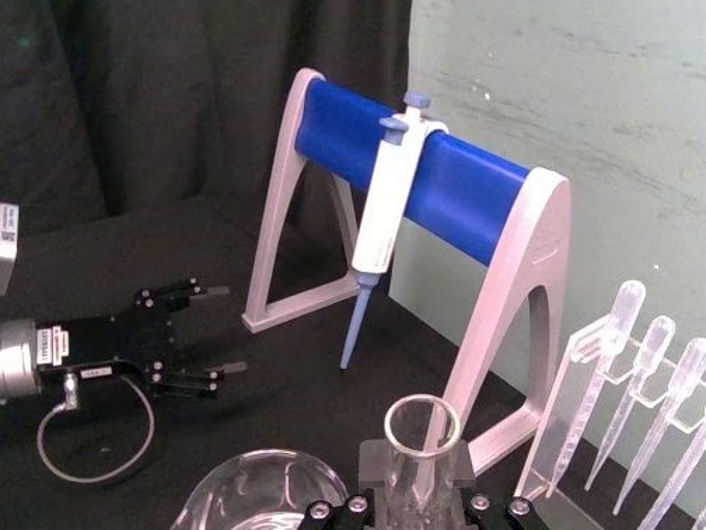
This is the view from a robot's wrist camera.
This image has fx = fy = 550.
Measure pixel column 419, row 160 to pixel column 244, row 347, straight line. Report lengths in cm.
Approximately 30.1 cm.
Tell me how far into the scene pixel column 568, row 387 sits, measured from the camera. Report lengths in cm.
Roughly 36.5 cm from the viewpoint.
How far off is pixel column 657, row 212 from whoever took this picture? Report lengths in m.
Somewhere near 0.682 m.
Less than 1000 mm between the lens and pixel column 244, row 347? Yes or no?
yes
